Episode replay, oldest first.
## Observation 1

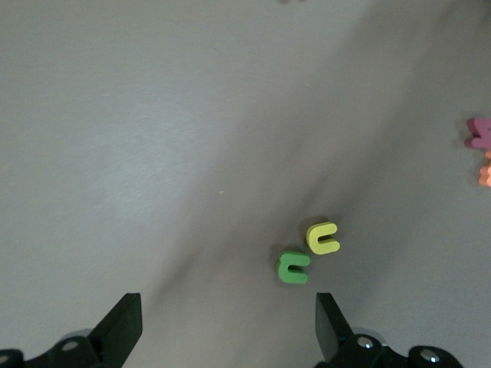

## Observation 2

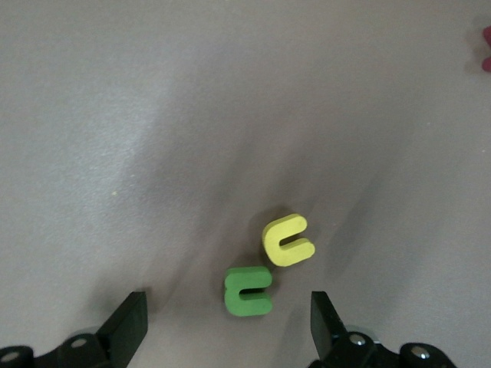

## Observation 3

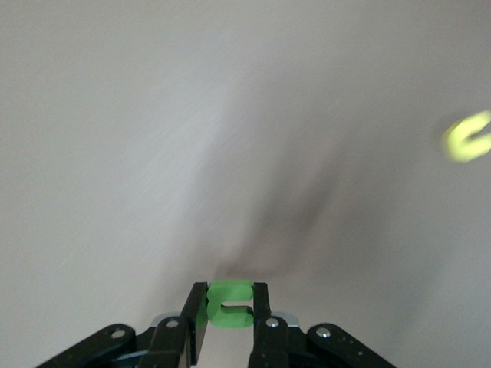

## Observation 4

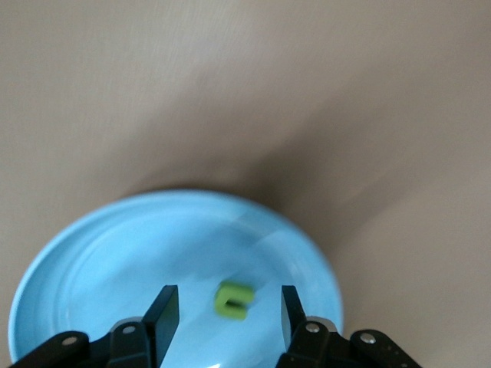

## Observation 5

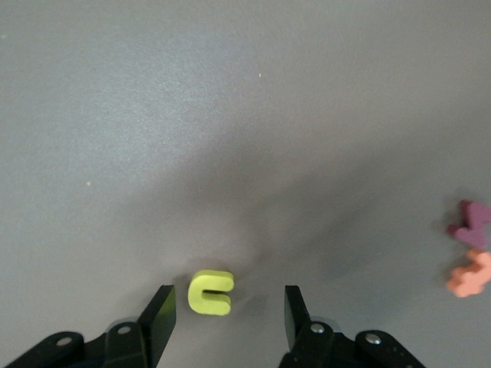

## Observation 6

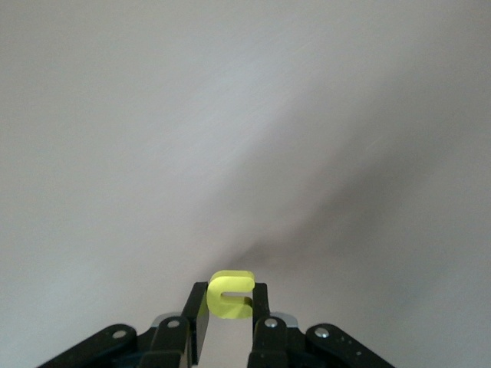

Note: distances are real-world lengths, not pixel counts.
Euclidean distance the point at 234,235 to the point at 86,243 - 115 mm.
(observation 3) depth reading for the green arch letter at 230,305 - 159 mm.
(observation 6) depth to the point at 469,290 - 209 mm.
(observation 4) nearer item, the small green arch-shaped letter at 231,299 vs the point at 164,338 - The point at 164,338.
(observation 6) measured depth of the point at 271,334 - 110 mm.
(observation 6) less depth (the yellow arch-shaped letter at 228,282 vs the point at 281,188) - The yellow arch-shaped letter at 228,282.
